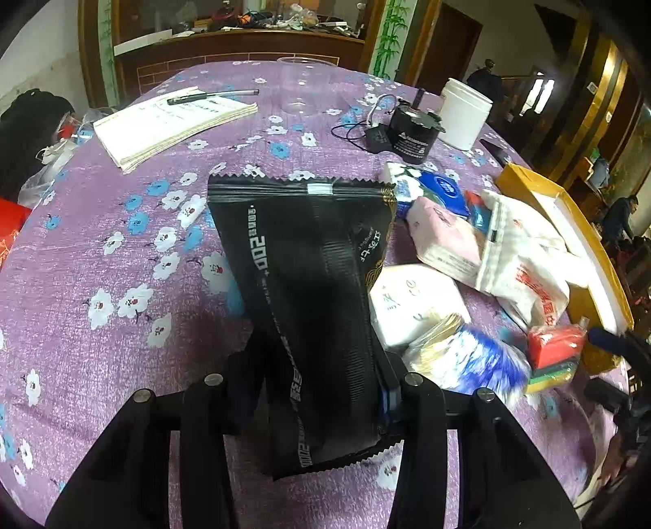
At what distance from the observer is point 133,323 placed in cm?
11.6

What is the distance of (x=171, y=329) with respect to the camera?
0.119 metres

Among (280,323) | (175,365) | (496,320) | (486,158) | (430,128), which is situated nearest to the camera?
(280,323)

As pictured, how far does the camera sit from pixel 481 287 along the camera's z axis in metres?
0.129

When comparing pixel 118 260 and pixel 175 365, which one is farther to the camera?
pixel 118 260

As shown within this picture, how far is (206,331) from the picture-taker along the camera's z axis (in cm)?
12.2

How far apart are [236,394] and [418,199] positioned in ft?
0.537

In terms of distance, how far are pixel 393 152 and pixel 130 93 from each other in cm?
139.7

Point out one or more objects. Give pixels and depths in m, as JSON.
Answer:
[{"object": "black packet", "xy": [309, 293], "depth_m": 0.076}]

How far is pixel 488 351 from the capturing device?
99 mm

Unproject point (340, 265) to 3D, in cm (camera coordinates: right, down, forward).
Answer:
(0.9, -0.1, 7.7)

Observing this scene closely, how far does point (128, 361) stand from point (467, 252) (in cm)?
21.1

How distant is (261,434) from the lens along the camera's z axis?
97 mm

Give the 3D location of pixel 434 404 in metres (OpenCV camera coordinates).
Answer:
(0.036, 0.041, 0.060)

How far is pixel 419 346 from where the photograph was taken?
0.346 ft

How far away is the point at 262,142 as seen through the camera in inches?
8.43

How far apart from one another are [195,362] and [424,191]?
0.649 feet

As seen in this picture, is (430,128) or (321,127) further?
(321,127)
